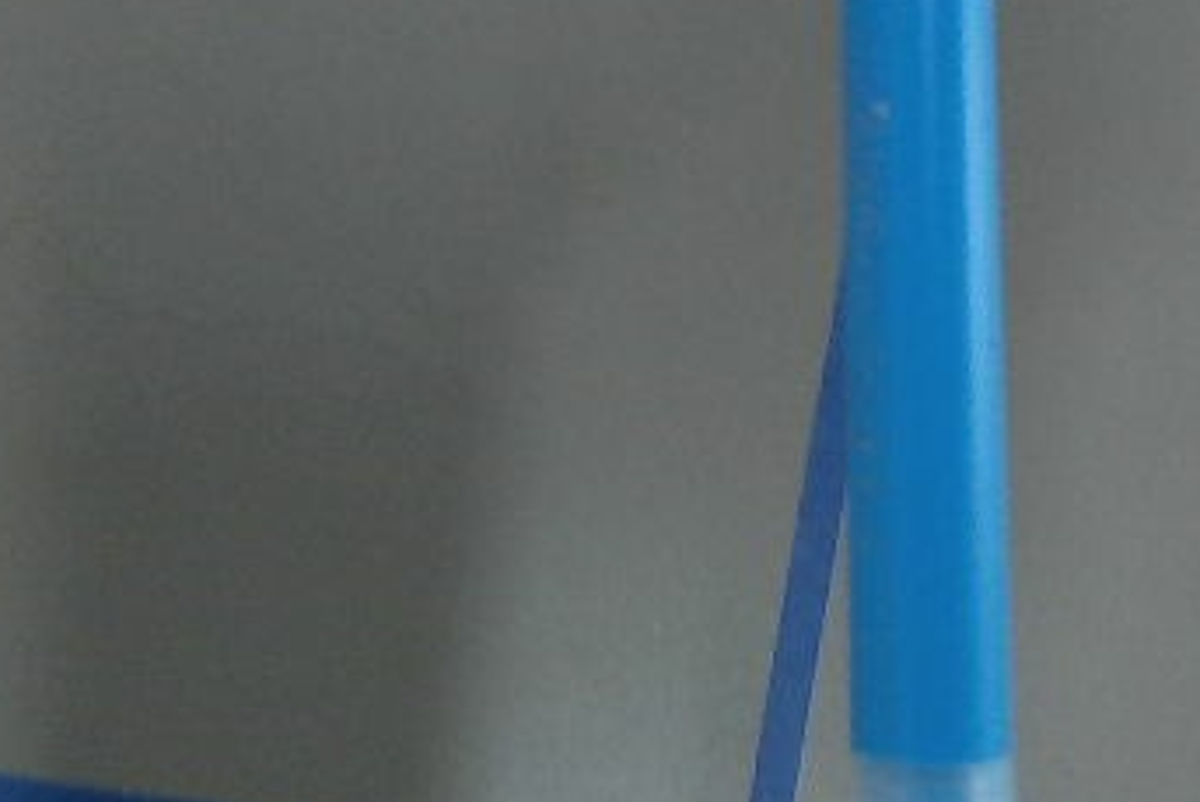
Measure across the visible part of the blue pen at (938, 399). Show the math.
True size ~ 1.4 cm
Edges: (849, 401), (1003, 398)
Apparent size = sqrt((1003 - 849)**2 + (401 - 398)**2) = 154 px
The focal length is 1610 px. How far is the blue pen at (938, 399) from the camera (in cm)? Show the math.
Depth = focal length * true size / apparent size = 1610 * 1.4 / 154 = 14.6 cm
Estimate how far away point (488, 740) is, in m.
0.37
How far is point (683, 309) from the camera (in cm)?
37.1
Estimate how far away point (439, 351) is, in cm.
36.8
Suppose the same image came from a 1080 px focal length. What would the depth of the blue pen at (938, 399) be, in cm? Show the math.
Depth = focal length * true size / apparent size = 1080 * 1.4 / 154 = 9.8 cm
